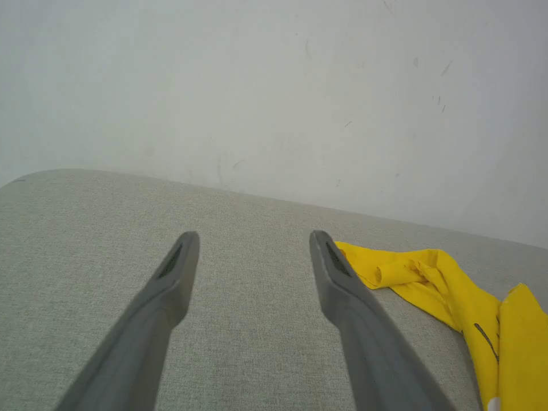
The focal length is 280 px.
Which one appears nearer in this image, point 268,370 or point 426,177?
point 268,370

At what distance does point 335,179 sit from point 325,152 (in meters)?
0.072

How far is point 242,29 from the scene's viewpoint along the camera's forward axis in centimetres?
46.8

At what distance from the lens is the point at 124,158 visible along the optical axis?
0.572 meters

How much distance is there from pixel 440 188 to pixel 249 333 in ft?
2.032

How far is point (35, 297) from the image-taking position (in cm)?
21.6

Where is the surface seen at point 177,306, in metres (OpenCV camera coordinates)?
(-0.028, 0.029, 0.081)

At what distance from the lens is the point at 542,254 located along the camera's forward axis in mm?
544

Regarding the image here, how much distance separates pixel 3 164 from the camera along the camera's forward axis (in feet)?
1.828

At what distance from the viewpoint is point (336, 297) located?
79 millimetres

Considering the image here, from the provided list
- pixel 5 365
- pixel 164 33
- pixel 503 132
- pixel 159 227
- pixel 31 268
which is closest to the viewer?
pixel 5 365

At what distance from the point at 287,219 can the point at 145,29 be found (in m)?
0.397

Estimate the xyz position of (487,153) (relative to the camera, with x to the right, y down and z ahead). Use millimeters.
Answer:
(476, -115, 632)

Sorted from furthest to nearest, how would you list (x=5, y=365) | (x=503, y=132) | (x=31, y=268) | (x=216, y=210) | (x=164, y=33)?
1. (x=503, y=132)
2. (x=164, y=33)
3. (x=216, y=210)
4. (x=31, y=268)
5. (x=5, y=365)

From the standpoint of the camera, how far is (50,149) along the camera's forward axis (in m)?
0.548

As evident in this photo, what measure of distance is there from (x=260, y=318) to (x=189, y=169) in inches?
16.83

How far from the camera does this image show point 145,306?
7.2 cm

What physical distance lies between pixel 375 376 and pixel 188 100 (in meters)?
0.549

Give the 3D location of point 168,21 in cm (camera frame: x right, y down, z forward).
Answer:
(-17.6, -30.6, 45.1)

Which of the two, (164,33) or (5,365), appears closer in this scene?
(5,365)

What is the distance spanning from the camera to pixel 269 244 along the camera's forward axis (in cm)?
33.7

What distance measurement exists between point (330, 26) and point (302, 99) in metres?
0.129

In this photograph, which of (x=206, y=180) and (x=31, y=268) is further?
(x=206, y=180)
